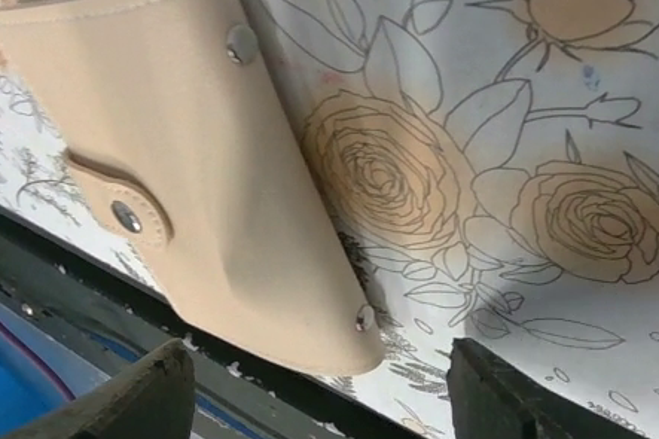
[request] Is the tan card holder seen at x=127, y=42 sitting left or right of the fingertips?
[reply] left
[request] From the tips of the fingers, how far forward along the approach axis is the tan card holder in mm? Number only.
[reply] 25
